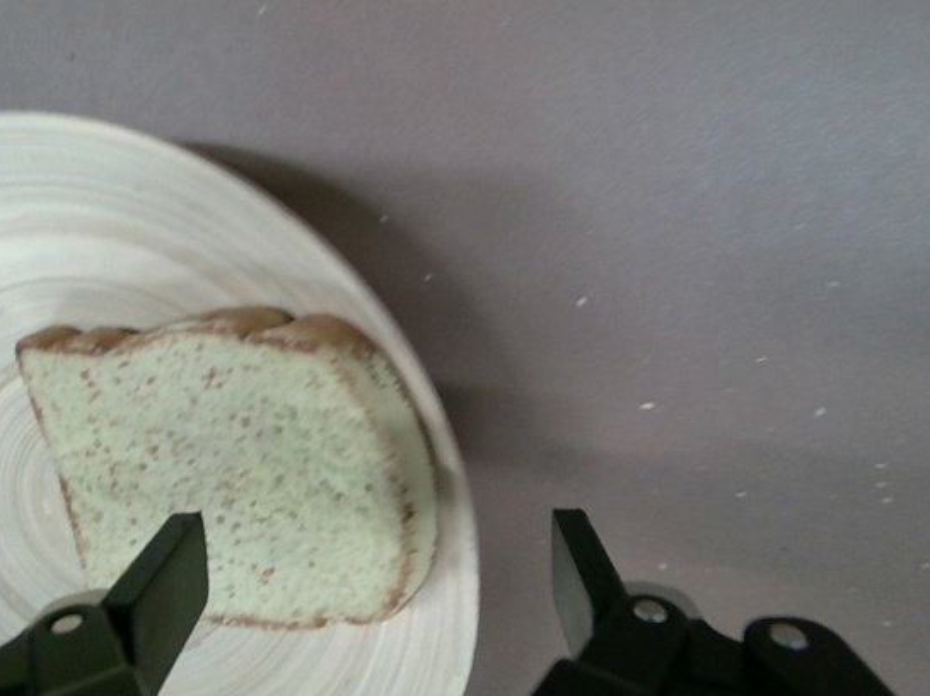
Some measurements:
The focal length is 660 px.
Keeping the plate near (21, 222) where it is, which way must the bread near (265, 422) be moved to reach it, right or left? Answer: Left
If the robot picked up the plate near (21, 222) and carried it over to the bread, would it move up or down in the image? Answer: Down
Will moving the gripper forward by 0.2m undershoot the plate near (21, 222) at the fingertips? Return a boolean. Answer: False
